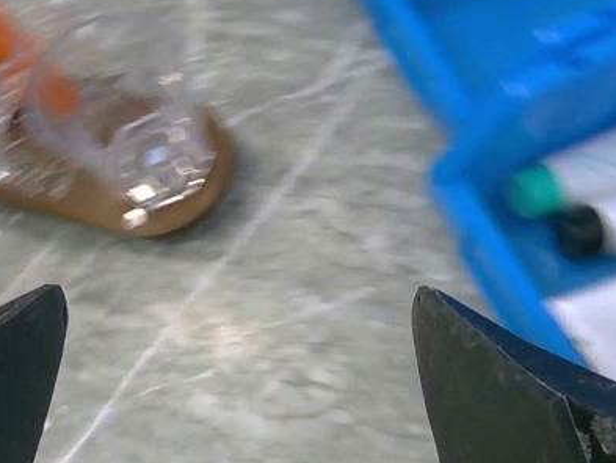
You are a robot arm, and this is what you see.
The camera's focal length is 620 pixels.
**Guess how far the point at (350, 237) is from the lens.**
383 millimetres

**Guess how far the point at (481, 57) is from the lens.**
413 millimetres

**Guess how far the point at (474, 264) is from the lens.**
336 millimetres

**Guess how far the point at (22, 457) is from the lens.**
118 millimetres

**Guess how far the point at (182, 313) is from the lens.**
376 millimetres

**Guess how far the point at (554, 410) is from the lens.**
80 millimetres

